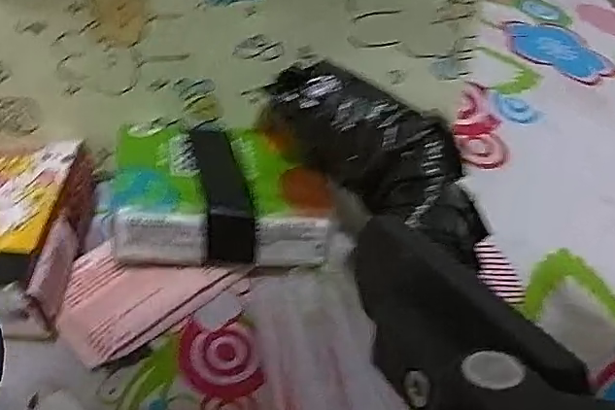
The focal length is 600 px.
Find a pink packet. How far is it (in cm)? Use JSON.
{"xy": [144, 304], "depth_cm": 18.4}
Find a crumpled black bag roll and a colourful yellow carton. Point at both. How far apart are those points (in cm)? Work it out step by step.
Crumpled black bag roll: pixel (367, 150), depth ~ 18.6 cm
Colourful yellow carton: pixel (7, 218), depth ~ 18.8 cm
Gap across the image ~ 11.9 cm
Depth gap = 18.8 - 18.6 = 0.2 cm
Straight-line distance = sqrt(gap across the image**2 + depth gap**2) = sqrt(11.9**2 + 0.2**2) = 11.9 cm
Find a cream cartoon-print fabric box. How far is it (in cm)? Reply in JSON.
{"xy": [221, 13], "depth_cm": 19.7}
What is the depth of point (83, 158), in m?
0.217
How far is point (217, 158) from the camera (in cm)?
20.5
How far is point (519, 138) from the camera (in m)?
0.272
